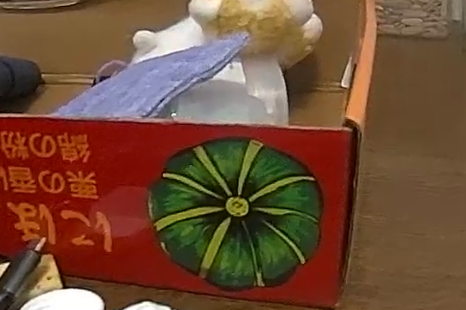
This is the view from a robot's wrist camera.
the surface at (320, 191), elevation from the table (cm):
5
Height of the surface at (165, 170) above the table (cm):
5
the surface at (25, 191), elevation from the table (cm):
4
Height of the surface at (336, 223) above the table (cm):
4
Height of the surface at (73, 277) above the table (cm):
0
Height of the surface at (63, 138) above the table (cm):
6
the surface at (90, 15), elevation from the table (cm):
5
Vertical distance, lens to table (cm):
15
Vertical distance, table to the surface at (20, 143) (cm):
6
